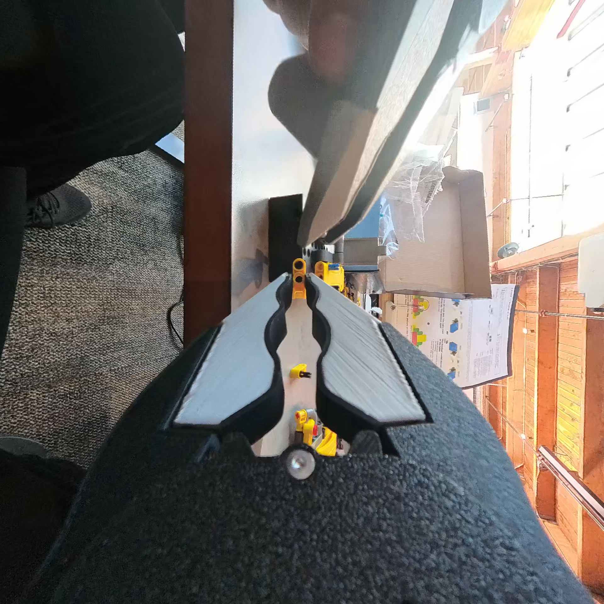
How far back is point <146, 114> relative to point <395, 377>, as seen by the camera? A rough figure will do.

about 17 centimeters

What's the depth to point <225, 72>? A rough figure will do.

about 13 centimeters

what depth is point <602, 395> at
A rough figure will do.

about 338 centimeters

